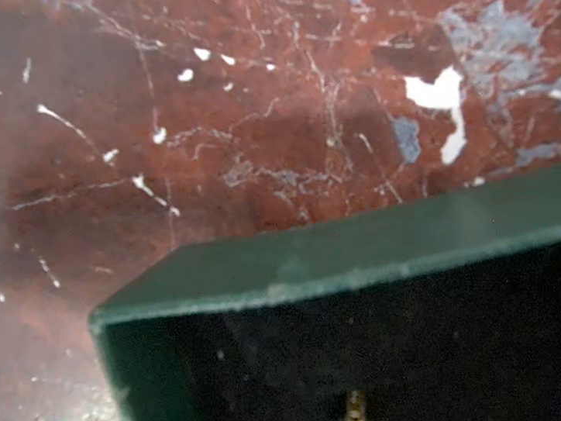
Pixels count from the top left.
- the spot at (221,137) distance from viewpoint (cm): 12
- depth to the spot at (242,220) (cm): 12
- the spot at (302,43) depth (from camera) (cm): 10
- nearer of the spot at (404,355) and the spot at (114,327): spot at (114,327)
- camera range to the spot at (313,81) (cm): 11
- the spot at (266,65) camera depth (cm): 11
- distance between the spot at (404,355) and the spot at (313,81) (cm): 6
